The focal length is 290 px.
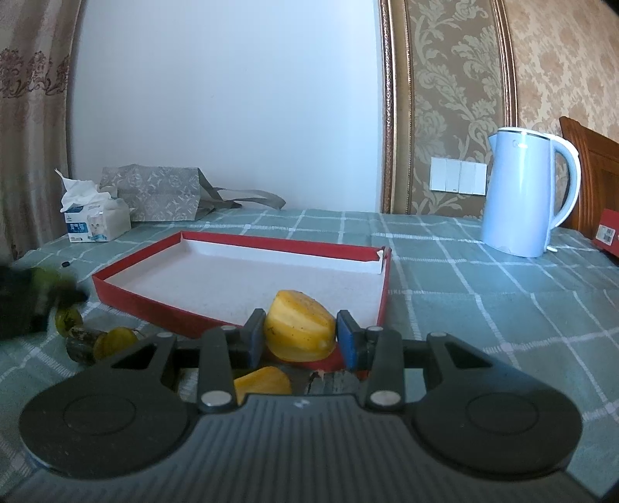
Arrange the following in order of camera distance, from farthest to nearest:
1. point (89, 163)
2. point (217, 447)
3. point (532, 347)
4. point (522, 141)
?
1. point (89, 163)
2. point (522, 141)
3. point (532, 347)
4. point (217, 447)

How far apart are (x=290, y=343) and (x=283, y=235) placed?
0.389 m

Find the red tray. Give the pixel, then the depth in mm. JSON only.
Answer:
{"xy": [240, 310], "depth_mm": 287}

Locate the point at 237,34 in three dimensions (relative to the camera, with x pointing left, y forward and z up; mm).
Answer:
(200, 704, 658)

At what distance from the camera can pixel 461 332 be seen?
24.1 cm

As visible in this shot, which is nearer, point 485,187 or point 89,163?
point 485,187

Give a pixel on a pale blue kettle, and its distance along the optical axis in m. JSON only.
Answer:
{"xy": [522, 194], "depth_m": 0.397}

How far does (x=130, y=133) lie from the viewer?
0.853 m

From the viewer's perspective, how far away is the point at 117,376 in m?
0.056

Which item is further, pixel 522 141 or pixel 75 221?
pixel 75 221

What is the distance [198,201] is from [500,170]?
24.09 inches

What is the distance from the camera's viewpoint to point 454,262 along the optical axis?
397 mm

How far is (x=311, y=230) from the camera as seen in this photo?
0.540m

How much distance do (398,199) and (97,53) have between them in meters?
1.285

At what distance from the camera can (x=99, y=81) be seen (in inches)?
31.40

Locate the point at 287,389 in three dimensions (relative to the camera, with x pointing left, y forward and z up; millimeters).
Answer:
(10, 177, -96)

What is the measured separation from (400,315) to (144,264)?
33.2cm

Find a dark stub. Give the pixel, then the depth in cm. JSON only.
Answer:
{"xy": [81, 346], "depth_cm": 17.3}

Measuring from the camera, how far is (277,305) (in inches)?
5.40

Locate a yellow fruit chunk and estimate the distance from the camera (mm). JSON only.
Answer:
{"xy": [300, 331], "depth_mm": 127}

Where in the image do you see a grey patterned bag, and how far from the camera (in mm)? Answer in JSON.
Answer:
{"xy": [155, 192], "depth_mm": 583}

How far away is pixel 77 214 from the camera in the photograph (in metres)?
0.464

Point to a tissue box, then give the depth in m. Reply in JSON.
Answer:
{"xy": [97, 224], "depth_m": 0.471}
